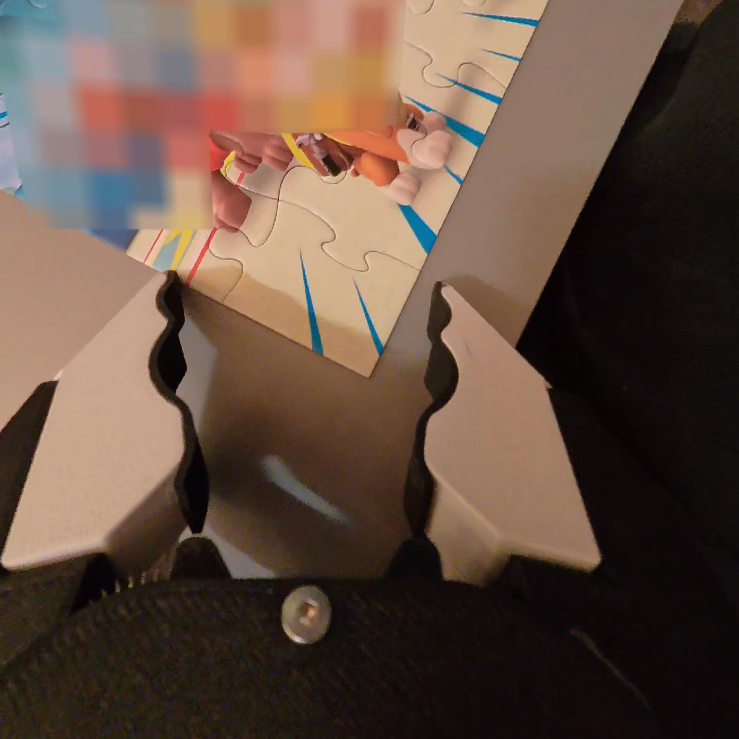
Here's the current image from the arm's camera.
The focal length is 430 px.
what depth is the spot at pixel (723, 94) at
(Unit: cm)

15.5 cm

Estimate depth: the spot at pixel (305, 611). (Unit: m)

0.055 m

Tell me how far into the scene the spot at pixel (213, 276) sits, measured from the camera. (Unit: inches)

5.6 in

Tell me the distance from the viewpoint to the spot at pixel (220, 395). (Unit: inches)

5.5 in

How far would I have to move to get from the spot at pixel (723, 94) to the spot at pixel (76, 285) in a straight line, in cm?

23.2 cm

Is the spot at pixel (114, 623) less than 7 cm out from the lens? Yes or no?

Yes

